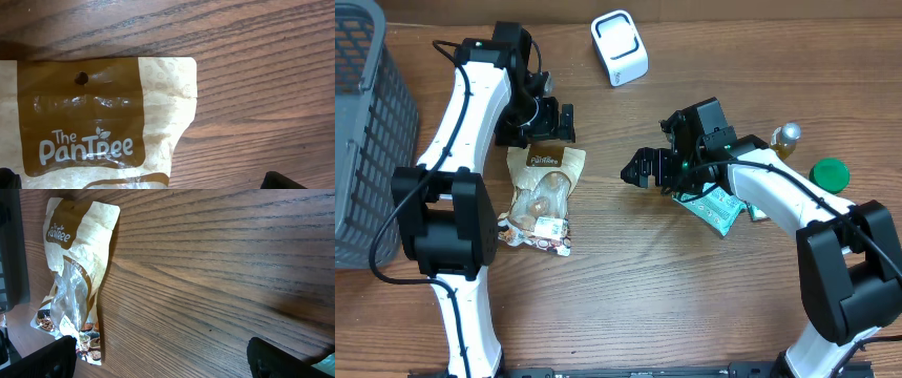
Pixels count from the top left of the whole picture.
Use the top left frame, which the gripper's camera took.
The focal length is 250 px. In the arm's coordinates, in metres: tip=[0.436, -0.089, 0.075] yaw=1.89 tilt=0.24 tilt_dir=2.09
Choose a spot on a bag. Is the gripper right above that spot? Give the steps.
Bag: pixel (81, 129)
Going straight down, the gripper lands at: (113, 117)
Gap right in the image ≈ -0.018 m
Gap up in the image ≈ -0.004 m
Image right, in the arm's axes = (cos(yaw), sin(yaw)) = (cos(1.89), sin(1.89)) = (-0.314, 0.949)
Image up, in the arm's axes = (-sin(yaw), cos(yaw)) = (-0.949, -0.314)
Move = gap right * image right + gap up * image up = -0.018 * (-0.314, 0.949) + (-0.004) * (-0.949, -0.314) = (0.009, -0.016) m
New position = tip + move = (0.436, -0.089) + (0.009, -0.016) = (0.445, -0.105) m
Length of the move = sqrt(0.009^2 + (-0.016)^2) = 0.018 m
Lined up (within 0.02 m)? 0.018 < 0.02, so yes
